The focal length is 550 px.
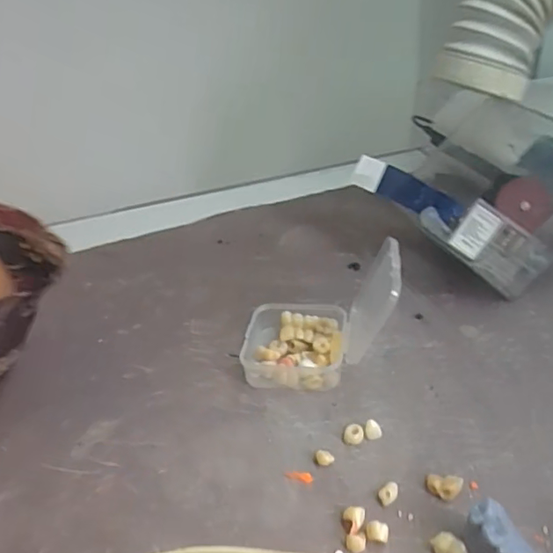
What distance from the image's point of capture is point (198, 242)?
1.413 feet

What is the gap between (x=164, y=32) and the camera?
0.418m

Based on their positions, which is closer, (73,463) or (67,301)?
(73,463)

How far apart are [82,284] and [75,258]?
36 mm

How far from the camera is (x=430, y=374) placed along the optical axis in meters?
0.291

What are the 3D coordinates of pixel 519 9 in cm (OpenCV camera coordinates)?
(14.3, -15.6, 32.4)

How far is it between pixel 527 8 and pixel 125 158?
0.406 meters

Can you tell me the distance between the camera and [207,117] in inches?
20.20

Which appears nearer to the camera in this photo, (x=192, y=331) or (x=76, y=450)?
(x=76, y=450)

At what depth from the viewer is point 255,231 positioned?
1.434 ft

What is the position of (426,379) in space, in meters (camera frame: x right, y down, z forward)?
(0.082, 0.056, 0.288)

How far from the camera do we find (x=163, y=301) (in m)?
0.370

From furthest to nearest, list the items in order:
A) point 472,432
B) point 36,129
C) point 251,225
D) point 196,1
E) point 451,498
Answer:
1. point 36,129
2. point 251,225
3. point 196,1
4. point 472,432
5. point 451,498

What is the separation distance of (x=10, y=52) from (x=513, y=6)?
0.418m

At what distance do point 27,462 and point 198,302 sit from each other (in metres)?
0.140

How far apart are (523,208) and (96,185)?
46.3 centimetres

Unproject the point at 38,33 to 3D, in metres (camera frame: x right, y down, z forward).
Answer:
(-0.192, -0.195, 0.487)

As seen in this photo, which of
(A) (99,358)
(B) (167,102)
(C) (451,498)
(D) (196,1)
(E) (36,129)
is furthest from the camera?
(E) (36,129)

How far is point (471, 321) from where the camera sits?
0.323m

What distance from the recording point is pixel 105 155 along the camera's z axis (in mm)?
593

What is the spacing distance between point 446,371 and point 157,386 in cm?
16.0

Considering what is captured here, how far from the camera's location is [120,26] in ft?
1.420

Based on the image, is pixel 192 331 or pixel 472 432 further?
pixel 192 331
